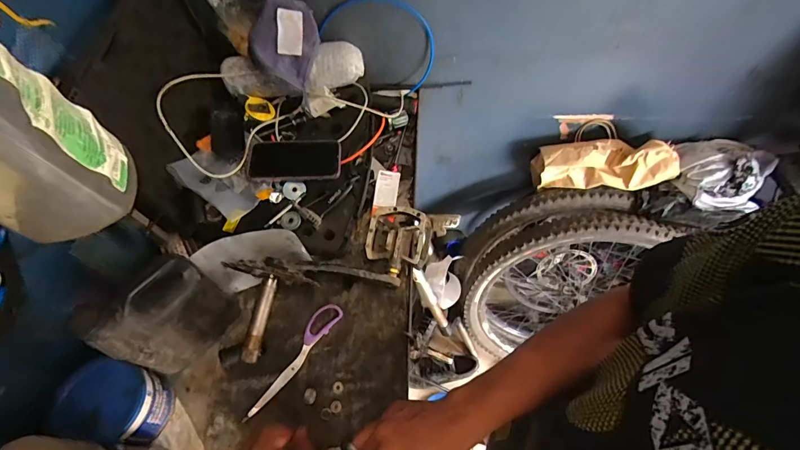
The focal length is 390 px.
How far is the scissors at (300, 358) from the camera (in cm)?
56.5
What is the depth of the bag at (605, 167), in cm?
91.5
